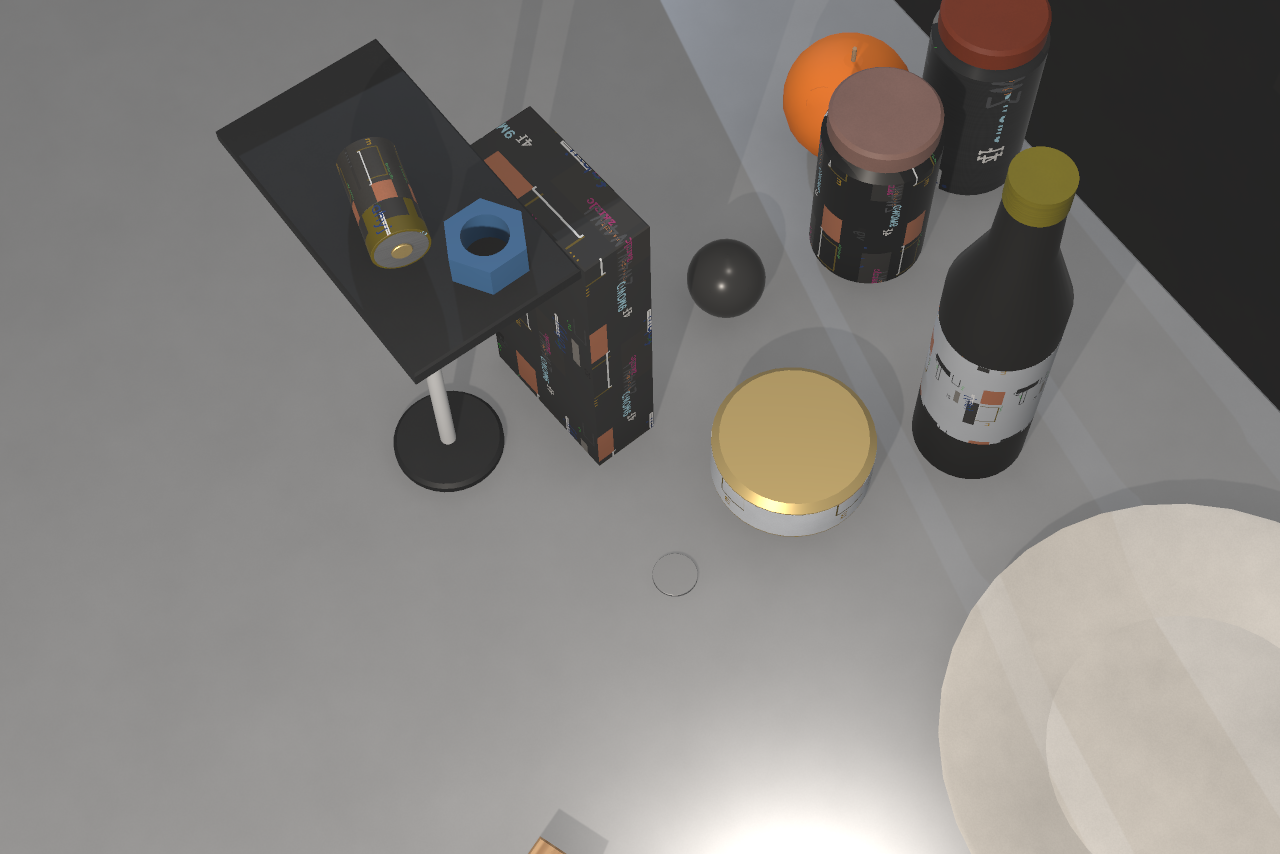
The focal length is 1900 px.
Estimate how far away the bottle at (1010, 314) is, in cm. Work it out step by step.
Physical span ≈ 5.8 cm
Opposite edges: (943, 292), (1063, 332)
Apparent span = √((1063 - 943)² + (332 - 292)²) = 126 px
Distance = focal length × physical span / apparent span = 1900 × 5.8 / 126 = 87.5 cm
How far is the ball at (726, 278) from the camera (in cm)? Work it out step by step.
Physical span ≈ 4.2 cm
Opposite edges: (726, 239), (726, 317)
Apparent span = 317 - 239 = 78 px
Distance = focal length × physical span / apparent span = 1900 × 4.2 / 78 = 102.3 cm
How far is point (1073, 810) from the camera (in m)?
0.91
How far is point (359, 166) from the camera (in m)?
0.78
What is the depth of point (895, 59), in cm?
104.8
